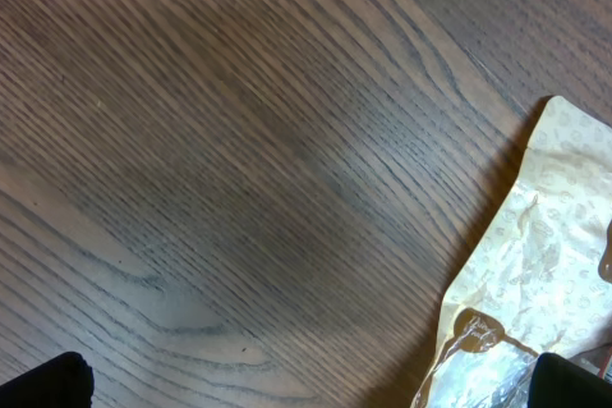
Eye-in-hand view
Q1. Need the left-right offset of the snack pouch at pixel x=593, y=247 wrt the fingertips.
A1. Right by 4.7 in

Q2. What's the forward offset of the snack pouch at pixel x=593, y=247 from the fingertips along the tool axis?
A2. 3.1 in

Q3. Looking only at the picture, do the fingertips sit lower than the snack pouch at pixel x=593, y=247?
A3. Yes

